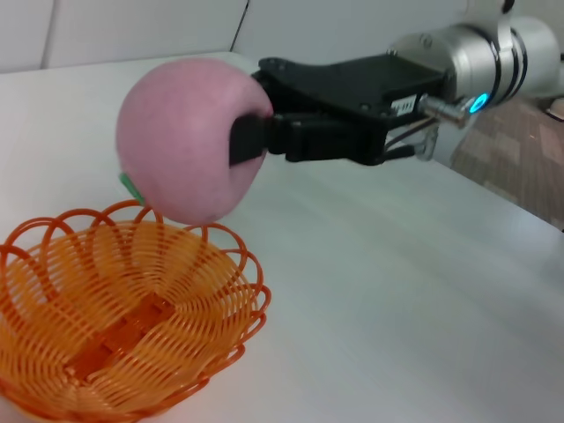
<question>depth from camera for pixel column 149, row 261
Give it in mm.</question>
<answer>335 millimetres</answer>
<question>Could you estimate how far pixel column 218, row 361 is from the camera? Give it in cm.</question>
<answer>26.3 centimetres</answer>
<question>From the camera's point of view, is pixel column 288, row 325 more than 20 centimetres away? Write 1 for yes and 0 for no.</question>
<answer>1</answer>
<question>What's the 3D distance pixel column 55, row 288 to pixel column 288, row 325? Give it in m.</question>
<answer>0.150 metres</answer>
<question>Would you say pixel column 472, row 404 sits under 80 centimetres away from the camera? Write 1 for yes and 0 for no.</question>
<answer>1</answer>
